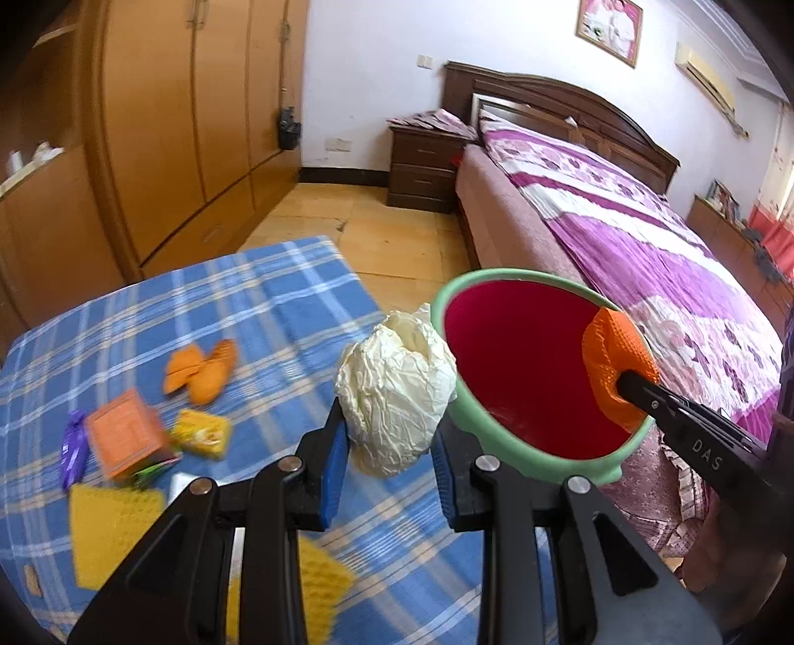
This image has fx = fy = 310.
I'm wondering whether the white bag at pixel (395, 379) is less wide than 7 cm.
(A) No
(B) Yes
(B)
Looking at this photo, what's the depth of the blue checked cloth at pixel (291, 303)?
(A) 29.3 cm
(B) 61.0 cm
(A)
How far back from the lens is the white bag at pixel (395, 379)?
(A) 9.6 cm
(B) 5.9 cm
(A)
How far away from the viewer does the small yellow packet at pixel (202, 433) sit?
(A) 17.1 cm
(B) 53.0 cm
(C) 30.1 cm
(A)
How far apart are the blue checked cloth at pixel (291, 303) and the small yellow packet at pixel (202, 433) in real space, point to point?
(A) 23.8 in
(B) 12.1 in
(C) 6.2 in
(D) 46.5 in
(C)
